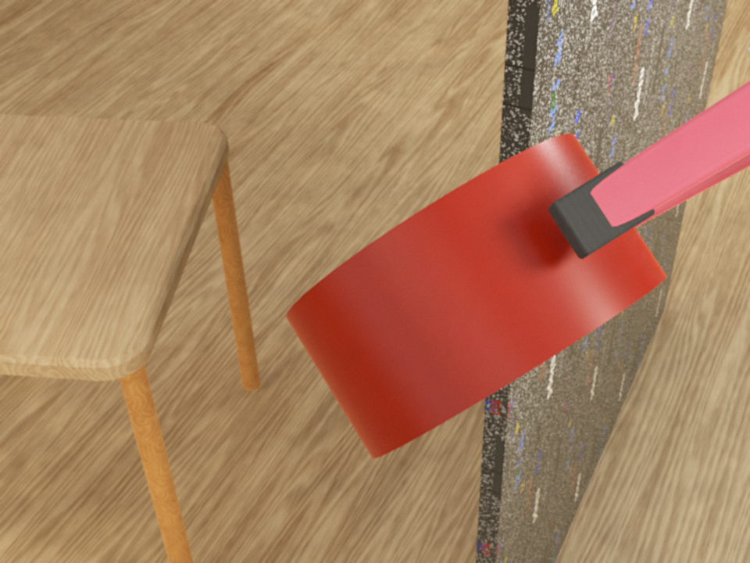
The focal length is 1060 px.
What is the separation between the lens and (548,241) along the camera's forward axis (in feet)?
0.872

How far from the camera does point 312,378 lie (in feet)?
5.395

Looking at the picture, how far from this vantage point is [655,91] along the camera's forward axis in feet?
3.495

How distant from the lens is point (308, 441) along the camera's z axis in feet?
5.080

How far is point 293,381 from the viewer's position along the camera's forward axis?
1.639m

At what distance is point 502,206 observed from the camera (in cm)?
26.5

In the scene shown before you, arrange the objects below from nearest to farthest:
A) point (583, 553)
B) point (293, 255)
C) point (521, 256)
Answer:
point (521, 256) → point (583, 553) → point (293, 255)

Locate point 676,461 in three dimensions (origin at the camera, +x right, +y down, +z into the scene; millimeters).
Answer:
(428, 256, 1500)

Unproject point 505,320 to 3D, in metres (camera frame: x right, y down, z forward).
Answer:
(0.032, 0.010, 0.261)

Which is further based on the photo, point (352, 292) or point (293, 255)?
point (293, 255)

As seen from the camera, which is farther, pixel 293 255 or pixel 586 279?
pixel 293 255

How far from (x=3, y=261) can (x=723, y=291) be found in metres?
1.164

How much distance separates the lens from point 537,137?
70.1cm

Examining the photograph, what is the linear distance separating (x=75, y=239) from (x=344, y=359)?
3.149 ft

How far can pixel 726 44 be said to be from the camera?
2392mm

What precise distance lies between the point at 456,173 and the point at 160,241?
0.969m

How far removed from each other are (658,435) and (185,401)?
708mm

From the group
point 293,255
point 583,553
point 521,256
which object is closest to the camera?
point 521,256

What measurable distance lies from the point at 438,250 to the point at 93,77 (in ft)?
7.351

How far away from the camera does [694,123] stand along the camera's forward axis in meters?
0.257

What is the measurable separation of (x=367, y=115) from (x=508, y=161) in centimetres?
196.8

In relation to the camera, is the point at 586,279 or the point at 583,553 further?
the point at 583,553

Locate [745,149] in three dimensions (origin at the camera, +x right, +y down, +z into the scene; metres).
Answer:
(0.090, -0.032, 0.256)
